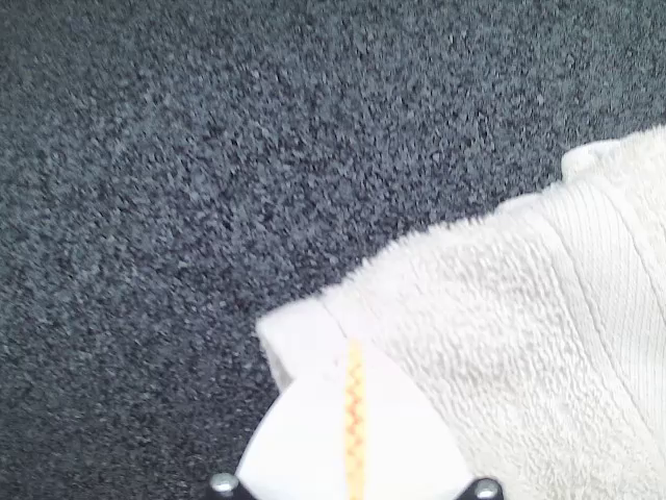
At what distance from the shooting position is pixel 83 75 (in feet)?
0.560

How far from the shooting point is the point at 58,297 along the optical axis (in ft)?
0.515

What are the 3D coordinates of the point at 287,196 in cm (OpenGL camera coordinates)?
(-2.2, 1.9, -16.7)

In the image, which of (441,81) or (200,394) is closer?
(200,394)

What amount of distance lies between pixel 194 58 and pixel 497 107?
102 mm

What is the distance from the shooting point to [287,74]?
174 millimetres

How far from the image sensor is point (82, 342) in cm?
15.5

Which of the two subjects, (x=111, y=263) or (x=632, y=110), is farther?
(x=632, y=110)

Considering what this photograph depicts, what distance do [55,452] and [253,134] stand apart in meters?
0.121

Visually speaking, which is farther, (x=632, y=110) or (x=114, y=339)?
(x=632, y=110)

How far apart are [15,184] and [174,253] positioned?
7.0 cm

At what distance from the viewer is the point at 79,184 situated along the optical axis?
16.4 cm

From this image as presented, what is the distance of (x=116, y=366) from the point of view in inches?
6.09

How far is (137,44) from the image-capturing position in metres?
0.174

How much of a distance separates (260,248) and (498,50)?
0.341ft

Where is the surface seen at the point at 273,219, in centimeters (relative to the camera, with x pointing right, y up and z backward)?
(-2.6, 1.2, -16.5)

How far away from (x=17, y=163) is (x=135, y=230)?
0.192 feet

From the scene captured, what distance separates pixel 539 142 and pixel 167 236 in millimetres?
120

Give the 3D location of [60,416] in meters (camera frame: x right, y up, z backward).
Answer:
(-0.095, -0.049, -0.150)

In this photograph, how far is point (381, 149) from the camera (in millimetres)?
171

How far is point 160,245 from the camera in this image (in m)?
0.162
